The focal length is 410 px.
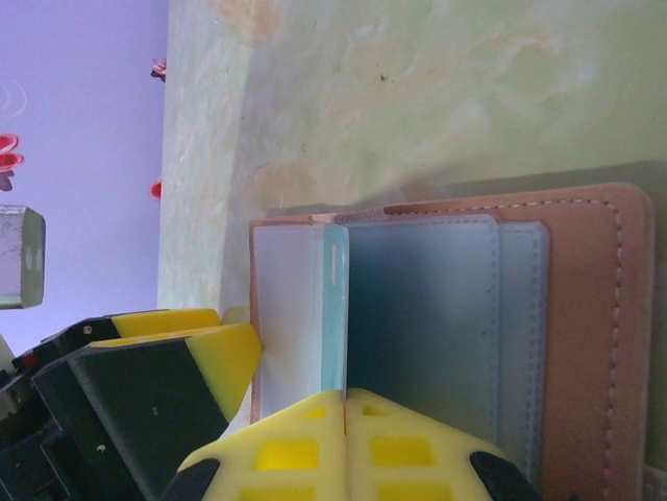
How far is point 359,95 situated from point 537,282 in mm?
84

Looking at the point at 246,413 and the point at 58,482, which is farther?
the point at 246,413

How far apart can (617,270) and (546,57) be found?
0.135ft

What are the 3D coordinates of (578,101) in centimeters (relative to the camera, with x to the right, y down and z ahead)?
(4.2, -2.6, 7.0)

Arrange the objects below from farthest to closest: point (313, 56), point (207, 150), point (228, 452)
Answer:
point (207, 150) → point (313, 56) → point (228, 452)

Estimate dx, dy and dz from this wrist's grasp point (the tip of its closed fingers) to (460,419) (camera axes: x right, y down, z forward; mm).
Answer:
(25, 0, -6)

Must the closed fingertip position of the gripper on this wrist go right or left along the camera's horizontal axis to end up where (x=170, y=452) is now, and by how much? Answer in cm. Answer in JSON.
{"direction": "left", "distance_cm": 5.9}

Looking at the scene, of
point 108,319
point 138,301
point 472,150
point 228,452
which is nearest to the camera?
point 228,452

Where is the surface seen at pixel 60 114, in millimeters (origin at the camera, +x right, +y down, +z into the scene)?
(-366, -182, 533)

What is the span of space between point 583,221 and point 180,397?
13.5cm

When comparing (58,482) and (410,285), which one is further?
(58,482)

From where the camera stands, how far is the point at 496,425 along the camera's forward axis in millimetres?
80

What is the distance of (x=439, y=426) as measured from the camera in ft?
0.238

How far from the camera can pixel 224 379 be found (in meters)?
0.155

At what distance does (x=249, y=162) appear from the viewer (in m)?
0.221

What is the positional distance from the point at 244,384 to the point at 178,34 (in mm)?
427

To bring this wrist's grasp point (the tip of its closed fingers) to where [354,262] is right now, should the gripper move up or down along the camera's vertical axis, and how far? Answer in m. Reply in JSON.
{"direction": "up", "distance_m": 0.033}

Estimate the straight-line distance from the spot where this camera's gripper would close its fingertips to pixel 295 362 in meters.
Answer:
0.067

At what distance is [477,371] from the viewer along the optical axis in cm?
8.3

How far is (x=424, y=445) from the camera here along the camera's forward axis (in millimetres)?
70

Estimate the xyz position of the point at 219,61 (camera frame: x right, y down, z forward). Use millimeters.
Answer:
(-83, -135, 286)

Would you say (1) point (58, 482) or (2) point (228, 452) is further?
(1) point (58, 482)

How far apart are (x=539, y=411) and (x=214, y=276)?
0.792 feet

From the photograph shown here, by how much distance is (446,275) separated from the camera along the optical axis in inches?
3.56

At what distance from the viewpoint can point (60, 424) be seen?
0.421 ft

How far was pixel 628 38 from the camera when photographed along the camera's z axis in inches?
2.48
